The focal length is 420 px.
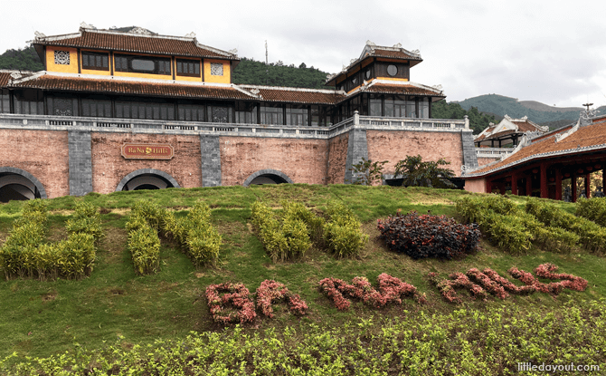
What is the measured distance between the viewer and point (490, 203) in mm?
13484

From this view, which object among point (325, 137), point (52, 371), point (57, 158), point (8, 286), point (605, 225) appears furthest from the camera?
point (325, 137)

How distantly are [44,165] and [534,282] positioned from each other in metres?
25.0

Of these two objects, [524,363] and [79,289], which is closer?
[524,363]

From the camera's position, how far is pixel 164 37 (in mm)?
30188

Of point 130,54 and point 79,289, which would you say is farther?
point 130,54

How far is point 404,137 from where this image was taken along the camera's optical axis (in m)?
28.9

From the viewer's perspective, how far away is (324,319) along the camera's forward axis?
7535mm

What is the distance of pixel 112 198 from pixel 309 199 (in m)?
6.49

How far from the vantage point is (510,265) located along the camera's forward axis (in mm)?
10602

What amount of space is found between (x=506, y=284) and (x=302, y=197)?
7513 millimetres

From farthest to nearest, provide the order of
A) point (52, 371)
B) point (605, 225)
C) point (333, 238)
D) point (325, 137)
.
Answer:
point (325, 137), point (605, 225), point (333, 238), point (52, 371)

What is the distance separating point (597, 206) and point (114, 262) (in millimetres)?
14534

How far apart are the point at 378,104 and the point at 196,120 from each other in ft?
43.7

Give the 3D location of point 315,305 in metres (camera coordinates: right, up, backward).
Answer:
(0.23, -2.20, -7.91)

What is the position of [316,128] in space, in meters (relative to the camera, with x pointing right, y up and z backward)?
(0.93, 4.25, -30.11)

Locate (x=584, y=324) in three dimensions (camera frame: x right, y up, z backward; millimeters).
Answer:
(4945, -2397, -7422)

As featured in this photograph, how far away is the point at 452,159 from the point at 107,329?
26.9 metres

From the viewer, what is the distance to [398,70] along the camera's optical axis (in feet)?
108

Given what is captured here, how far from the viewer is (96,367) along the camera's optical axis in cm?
588

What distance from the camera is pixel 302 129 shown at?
1172 inches

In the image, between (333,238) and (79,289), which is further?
(333,238)

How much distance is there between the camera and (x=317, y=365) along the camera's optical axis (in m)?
5.99
